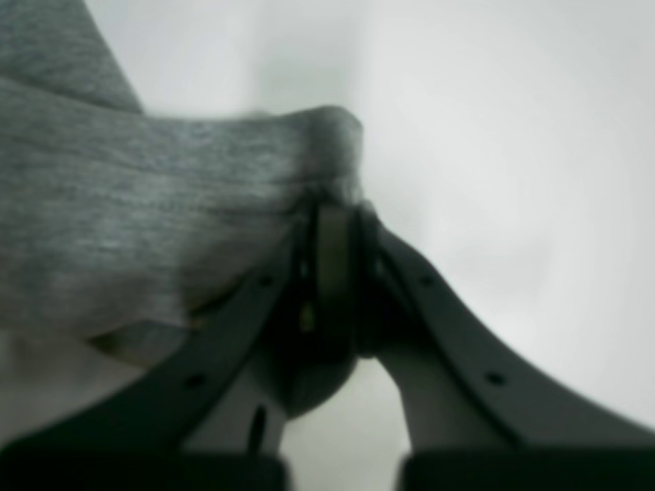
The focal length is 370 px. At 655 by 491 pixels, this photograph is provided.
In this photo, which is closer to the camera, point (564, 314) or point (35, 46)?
point (35, 46)

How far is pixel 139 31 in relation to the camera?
138mm

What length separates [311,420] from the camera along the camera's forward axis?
0.15 meters

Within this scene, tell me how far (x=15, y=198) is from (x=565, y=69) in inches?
9.25

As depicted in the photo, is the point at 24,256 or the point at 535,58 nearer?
the point at 24,256

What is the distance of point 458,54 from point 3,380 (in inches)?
8.48

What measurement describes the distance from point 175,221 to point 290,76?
7.3cm

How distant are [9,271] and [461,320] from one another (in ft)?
0.43

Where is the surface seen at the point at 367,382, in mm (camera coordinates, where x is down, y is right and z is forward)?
(57, 17, 155)

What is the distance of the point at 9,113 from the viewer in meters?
0.12

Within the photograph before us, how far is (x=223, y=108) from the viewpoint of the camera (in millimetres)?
142

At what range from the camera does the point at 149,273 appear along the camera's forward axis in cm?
12.6

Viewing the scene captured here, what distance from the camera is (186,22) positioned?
14.2 centimetres

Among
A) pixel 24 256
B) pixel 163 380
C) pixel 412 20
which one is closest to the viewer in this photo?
pixel 163 380

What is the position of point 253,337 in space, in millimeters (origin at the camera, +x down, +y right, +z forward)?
(17, -13, 69)

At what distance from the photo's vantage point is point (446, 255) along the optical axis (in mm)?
164

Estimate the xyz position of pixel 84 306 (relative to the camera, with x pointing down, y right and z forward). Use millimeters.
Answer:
(19, -76, 121)

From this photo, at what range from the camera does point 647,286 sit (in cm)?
19.1

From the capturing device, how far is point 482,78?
169 mm

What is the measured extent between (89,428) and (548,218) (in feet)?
0.63

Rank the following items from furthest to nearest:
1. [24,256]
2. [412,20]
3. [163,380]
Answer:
[412,20] → [24,256] → [163,380]

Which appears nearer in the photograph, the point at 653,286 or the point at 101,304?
the point at 101,304
